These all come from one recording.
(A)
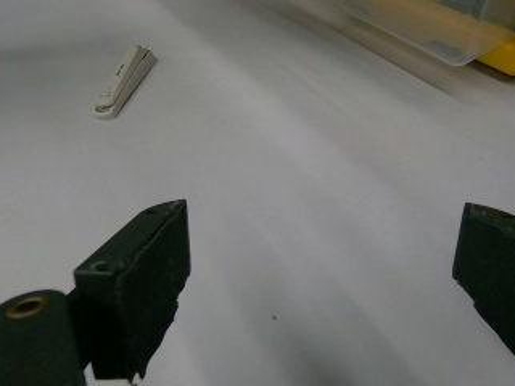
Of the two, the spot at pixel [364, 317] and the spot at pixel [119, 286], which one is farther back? The spot at pixel [364, 317].
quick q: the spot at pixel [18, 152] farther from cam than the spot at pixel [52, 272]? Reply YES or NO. YES.
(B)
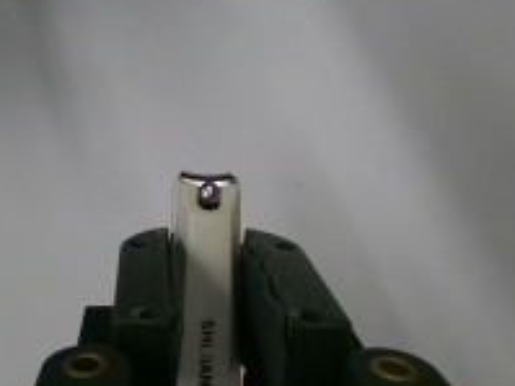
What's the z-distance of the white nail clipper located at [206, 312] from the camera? 86 mm.
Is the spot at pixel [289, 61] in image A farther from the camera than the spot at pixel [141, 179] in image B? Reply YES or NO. YES.
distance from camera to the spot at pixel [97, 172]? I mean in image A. 212 mm.
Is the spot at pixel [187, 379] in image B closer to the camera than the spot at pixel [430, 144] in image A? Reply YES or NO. YES.
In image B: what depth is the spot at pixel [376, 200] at 188 mm.
